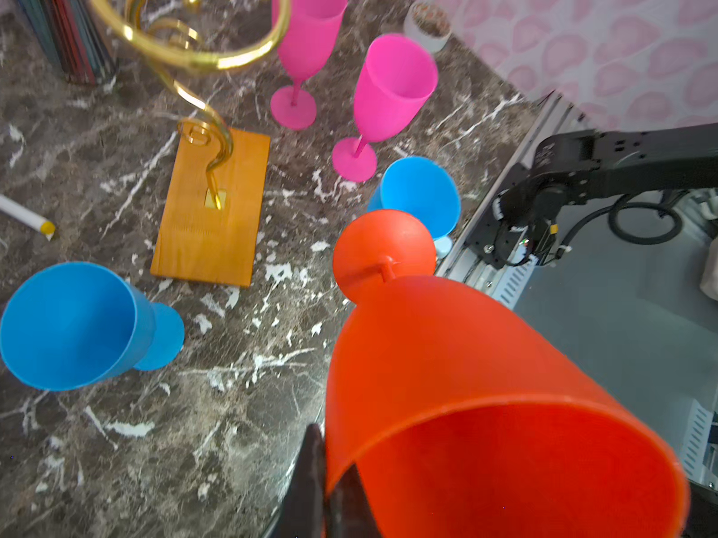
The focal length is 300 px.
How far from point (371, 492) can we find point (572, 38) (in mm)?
791

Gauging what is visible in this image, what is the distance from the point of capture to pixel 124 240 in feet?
1.16

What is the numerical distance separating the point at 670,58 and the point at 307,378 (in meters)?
0.76

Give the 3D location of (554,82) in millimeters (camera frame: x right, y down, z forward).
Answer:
(396, -358, 674)

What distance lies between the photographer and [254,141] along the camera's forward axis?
16.51 inches

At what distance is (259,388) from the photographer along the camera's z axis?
1.198 feet

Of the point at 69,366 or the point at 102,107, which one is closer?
the point at 69,366

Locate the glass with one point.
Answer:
(462, 373)

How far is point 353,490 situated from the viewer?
67 millimetres

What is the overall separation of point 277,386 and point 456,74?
0.61m

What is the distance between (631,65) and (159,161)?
0.81 m

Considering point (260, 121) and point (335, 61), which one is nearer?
point (260, 121)

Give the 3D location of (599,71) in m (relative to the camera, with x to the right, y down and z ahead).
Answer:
(0.446, -0.347, 0.629)

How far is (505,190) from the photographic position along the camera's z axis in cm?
55.3

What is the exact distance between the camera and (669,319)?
59.9 centimetres

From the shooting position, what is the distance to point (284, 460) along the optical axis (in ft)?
1.17

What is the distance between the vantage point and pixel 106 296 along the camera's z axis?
0.795 ft

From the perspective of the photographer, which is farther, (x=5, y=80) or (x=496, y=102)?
(x=496, y=102)
